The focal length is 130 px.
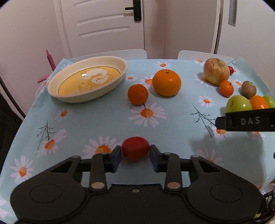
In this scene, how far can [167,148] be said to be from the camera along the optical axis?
0.17 m

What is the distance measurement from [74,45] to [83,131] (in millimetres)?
1236

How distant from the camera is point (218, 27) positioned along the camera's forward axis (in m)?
0.34

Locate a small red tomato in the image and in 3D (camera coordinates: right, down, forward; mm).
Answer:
(135, 148), at (-1, 34, 146)

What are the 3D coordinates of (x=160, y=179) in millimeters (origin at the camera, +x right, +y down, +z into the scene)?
(29, 71, 141)

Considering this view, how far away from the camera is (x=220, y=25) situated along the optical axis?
12.80 inches

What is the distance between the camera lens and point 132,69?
13.10 inches

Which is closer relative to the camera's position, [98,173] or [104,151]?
[98,173]

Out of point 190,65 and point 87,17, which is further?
point 87,17

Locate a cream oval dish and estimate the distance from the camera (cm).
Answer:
(57,96), 20.9 cm

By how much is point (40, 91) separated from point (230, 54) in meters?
0.72

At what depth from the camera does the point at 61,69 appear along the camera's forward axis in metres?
0.31

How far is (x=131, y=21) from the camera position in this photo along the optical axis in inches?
35.94

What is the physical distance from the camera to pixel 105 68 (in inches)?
13.10

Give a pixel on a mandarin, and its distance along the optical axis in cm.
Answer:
(137, 94), 21.4 cm

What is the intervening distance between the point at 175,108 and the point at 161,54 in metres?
1.17

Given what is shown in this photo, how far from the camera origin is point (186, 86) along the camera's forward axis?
272 millimetres

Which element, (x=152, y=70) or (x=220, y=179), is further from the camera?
(x=152, y=70)

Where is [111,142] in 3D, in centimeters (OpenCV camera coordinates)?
(-3.6, 3.3, 18.0)

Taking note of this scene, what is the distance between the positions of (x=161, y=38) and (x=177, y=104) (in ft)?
3.68
